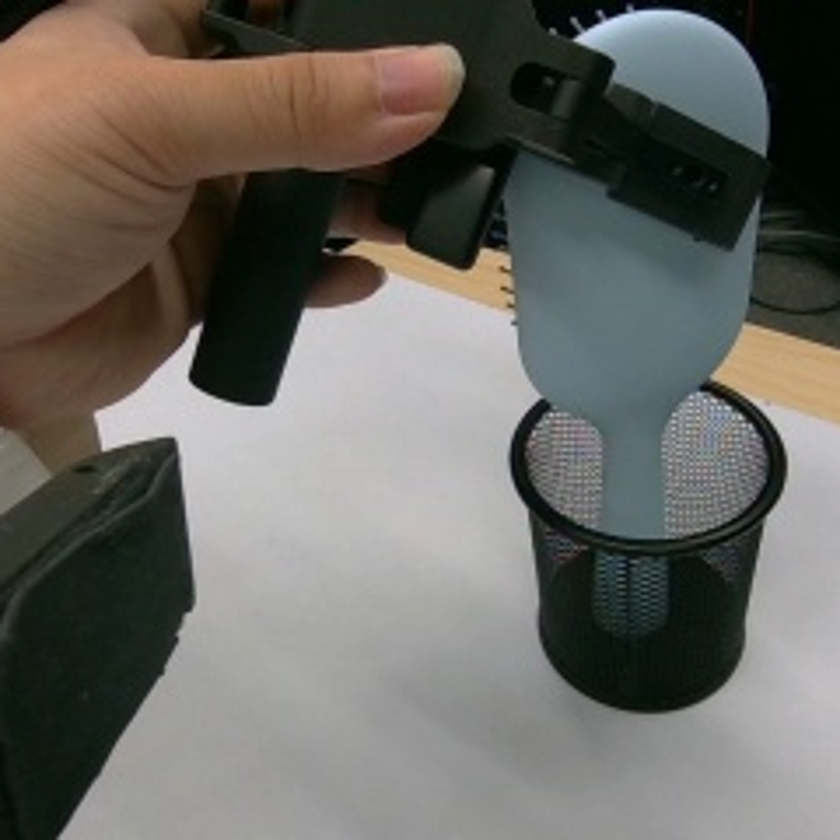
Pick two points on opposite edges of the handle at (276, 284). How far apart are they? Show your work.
Physical span ≈ 2.3 cm
Edges: (221, 266), (307, 295)
Apparent span = √((307 − 221)² + (295 − 266)²) = 91 px
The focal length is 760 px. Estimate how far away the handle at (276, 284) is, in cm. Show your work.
Depth = focal length × physical span ÷ apparent span = 760 × 2.3 ÷ 91 = 19.2 cm
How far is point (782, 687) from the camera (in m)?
0.29
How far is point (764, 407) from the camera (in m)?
0.42
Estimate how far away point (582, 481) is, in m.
0.29
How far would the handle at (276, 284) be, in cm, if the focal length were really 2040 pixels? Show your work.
Depth = focal length × physical span ÷ apparent span = 2040 × 2.3 ÷ 91 = 51.6 cm
